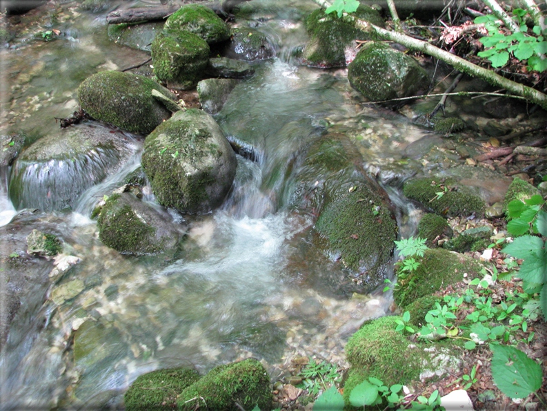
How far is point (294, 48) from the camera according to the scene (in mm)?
7937

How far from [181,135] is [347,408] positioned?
13.1 ft

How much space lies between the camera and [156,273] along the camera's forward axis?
4.58 metres

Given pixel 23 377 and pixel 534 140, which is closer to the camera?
pixel 23 377

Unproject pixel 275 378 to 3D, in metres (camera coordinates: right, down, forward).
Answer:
(0.02, 1.55, 3.28)

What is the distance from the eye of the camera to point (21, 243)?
4.78 meters

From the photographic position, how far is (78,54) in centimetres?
821

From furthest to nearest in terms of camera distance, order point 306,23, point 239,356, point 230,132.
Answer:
point 306,23 → point 230,132 → point 239,356

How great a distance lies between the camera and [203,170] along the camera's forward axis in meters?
5.01

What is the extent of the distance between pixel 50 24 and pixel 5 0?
1.54m

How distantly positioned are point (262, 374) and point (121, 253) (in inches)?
107

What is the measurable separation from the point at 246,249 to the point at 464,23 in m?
4.86

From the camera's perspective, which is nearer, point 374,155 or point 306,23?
point 374,155

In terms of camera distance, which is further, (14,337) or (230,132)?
(230,132)

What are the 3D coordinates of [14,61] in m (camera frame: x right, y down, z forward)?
(-5.69, -3.15, 8.03)

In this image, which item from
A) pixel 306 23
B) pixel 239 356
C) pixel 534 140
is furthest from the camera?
pixel 306 23

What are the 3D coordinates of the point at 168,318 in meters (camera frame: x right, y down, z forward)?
(-1.17, 1.25, 4.07)

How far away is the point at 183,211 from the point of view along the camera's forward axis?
17.2 feet

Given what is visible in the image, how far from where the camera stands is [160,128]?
5.36m

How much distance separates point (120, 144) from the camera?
603 centimetres

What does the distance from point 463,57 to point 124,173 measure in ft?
18.9

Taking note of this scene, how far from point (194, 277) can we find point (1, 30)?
857 centimetres

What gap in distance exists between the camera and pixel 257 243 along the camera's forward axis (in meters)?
4.97
